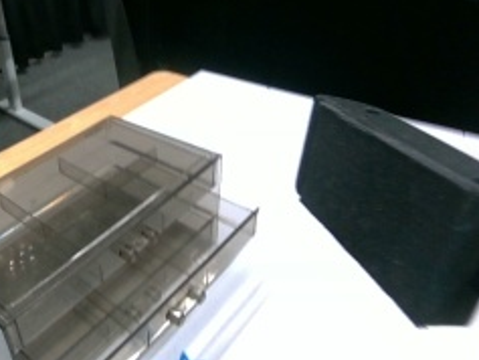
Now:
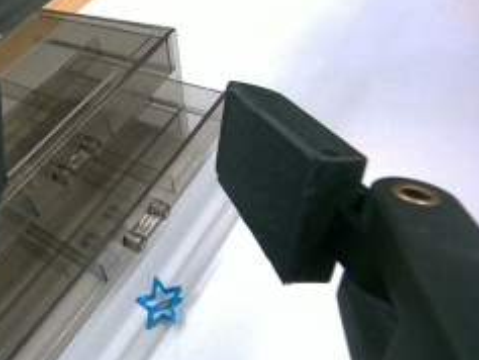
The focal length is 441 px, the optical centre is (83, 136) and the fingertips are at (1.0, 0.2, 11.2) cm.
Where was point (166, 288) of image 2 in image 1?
out of view
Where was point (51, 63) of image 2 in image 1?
[114, 160]
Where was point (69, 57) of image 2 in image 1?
[131, 159]
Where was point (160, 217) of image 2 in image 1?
[197, 301]
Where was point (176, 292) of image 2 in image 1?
out of view
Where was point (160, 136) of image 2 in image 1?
[195, 237]
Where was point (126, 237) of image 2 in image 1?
[170, 312]
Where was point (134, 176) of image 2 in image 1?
[173, 265]
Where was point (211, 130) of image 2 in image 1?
[239, 240]
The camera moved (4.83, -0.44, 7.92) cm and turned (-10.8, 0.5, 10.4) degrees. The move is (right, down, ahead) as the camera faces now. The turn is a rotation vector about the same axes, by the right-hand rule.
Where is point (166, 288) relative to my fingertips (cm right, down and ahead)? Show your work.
In image 1: out of view, so can't triangulate
Depth by eye: about 26.6 cm
Right of the camera = (x - centre x) * depth / focal length = (166 - 83) * 26.6 / 441 = 5.0 cm
Down from the camera = (y - centre y) * depth / focal length = (288 - 136) * 26.6 / 441 = 9.2 cm
From the fingertips = (right, down, depth) - fingertips = (5.0, 9.2, 26.6) - (1.0, 0.2, 11.2) = (4.0, 9.0, 15.4) cm
Is that point where the fingertips would close? no
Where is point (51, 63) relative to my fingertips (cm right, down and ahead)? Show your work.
In image 1: (114, 160)
Lens distortion: small
With the camera's turn undone = (114, 160) rotated by (10.8, -0.5, -10.4) degrees = (107, 71)
Parallax in x = 107 - 51 = 56 px
Pixels from centre = 107 - 83 = 24 px
Depth = (focal length * move right - pixels from centre * move ahead) / parallax = (441 * 4.83 - 24 * 7.92) / 56 = (2130.03 - 190.08) / 56 = 1939.95 / 56 = 34.6 cm
Right of the camera = (x - centre x) * depth / focal length = (51 - 83) * 34.6 / 441 = -2.5 cm
Down from the camera = (y - centre y) * depth / focal length = (63 - 136) * 34.6 / 441 = -5.7 cm
From the fingertips = (right, down, depth) - fingertips = (-2.5, -5.7, 34.6) - (1.0, 0.2, 11.2) = (-3.5, -5.9, 23.4) cm
Is that point where the fingertips would close? no
